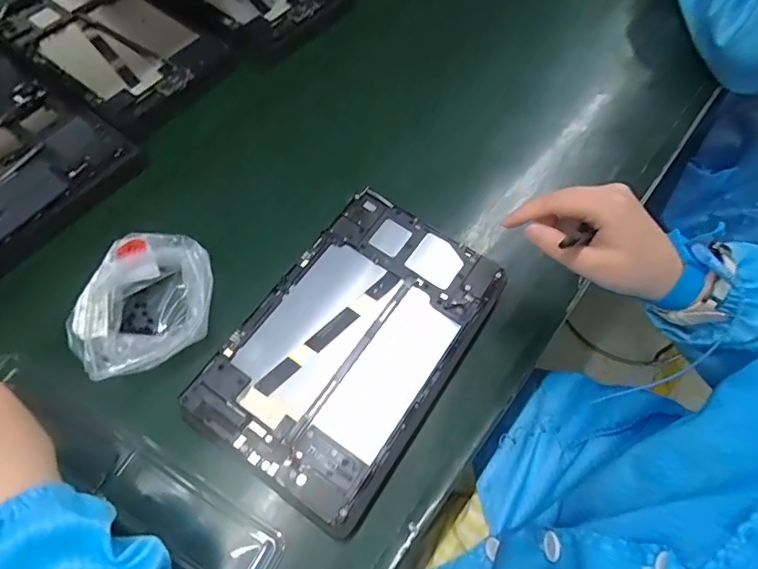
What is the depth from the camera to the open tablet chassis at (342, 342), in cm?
38.0
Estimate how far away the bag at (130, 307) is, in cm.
38.4
